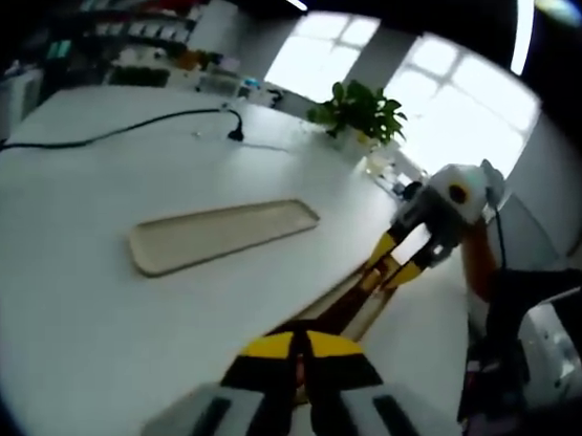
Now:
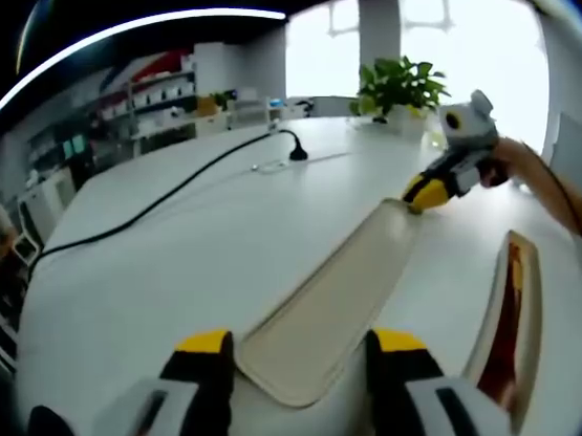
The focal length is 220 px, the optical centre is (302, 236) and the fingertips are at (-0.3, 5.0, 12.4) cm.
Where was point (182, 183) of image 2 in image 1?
[134, 126]
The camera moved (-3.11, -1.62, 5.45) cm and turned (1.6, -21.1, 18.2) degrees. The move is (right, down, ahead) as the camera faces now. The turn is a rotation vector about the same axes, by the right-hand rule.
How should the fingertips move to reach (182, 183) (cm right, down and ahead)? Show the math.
Match in image 1: (134, 126)
Lens distortion: too large to triangulate
Estimated depth: about 26.5 cm
Right of the camera: about -16.4 cm
Down from the camera: about -7.2 cm
From the fingertips = (right, down, depth) - fingertips = (-16.4, -7.2, 26.5) - (-0.3, 5.0, 12.4) = (-16.1, -12.2, 14.1) cm
If I closed now, would that point be between the fingertips? no
